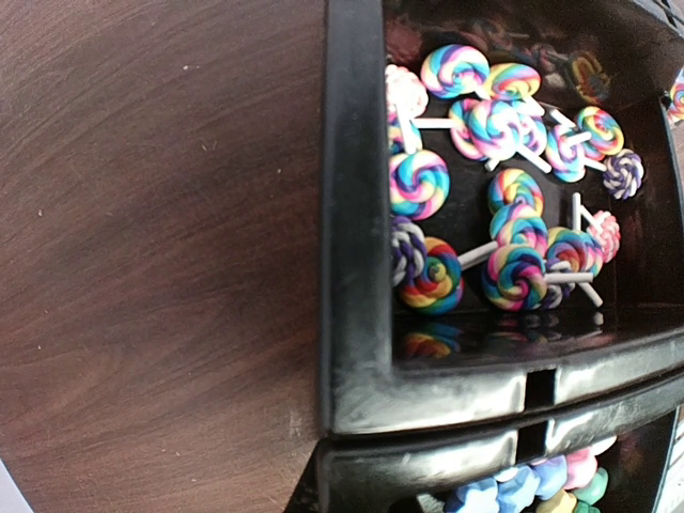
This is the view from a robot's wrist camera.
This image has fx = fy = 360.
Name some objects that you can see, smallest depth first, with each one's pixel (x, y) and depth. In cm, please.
black plastic bin: [386, 475]; 4.5 cm
black plastic bin: [385, 367]; 4.6 cm
purple white swirl lollipop: [408, 251]; 11.5 cm
rainbow swirl lollipop: [513, 279]; 12.0 cm
rainbow swirl lollipop: [452, 71]; 12.0 cm
rainbow swirl lollipop: [395, 137]; 12.0 cm
rainbow swirl lollipop: [438, 290]; 12.0 cm
rainbow swirl lollipop: [419, 181]; 12.1 cm
rainbow swirl lollipop: [495, 127]; 12.5 cm
rainbow swirl lollipop: [506, 81]; 12.5 cm
rainbow swirl lollipop: [509, 213]; 12.5 cm
rainbow swirl lollipop: [532, 232]; 12.6 cm
rainbow swirl lollipop: [512, 185]; 13.0 cm
rainbow swirl lollipop: [460, 111]; 13.0 cm
purple white swirl lollipop: [623, 176]; 13.5 cm
rainbow swirl lollipop: [607, 138]; 13.5 cm
rainbow swirl lollipop: [568, 160]; 13.8 cm
rainbow swirl lollipop: [606, 231]; 14.0 cm

